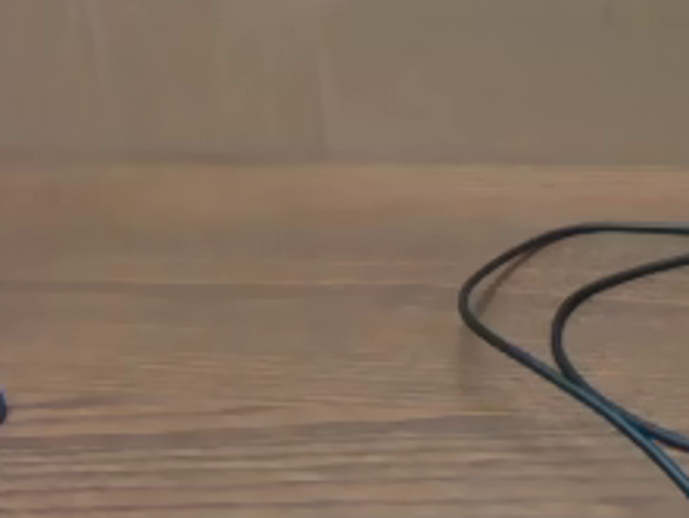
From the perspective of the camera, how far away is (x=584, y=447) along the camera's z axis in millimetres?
386

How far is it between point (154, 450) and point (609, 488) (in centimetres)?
17.7

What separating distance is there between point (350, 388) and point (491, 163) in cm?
24.1

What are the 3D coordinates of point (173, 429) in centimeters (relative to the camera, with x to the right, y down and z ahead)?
(-6.7, 6.8, 42.6)

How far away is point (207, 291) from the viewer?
522 millimetres

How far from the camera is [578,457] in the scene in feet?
1.25

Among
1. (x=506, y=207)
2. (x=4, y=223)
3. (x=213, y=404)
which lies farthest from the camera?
(x=4, y=223)

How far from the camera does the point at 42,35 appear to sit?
0.67 meters

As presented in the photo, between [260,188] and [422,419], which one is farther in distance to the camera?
[260,188]

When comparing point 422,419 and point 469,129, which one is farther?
point 469,129

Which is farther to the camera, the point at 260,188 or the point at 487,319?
the point at 260,188

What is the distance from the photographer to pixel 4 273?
1.834ft

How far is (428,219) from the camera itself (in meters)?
0.57

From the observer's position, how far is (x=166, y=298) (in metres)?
0.52

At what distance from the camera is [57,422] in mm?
437

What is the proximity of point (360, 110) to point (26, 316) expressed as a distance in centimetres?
23.6

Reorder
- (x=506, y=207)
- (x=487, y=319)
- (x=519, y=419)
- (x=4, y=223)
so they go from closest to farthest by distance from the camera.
(x=519, y=419)
(x=487, y=319)
(x=506, y=207)
(x=4, y=223)

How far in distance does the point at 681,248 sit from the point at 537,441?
0.17 metres

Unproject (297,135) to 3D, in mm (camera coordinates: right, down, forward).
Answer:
(-27, -79, 658)

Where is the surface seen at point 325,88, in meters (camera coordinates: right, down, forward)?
(-0.009, -0.107, 0.639)

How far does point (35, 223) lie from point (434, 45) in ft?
0.83

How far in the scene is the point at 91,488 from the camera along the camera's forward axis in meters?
0.40

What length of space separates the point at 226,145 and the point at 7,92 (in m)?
0.15
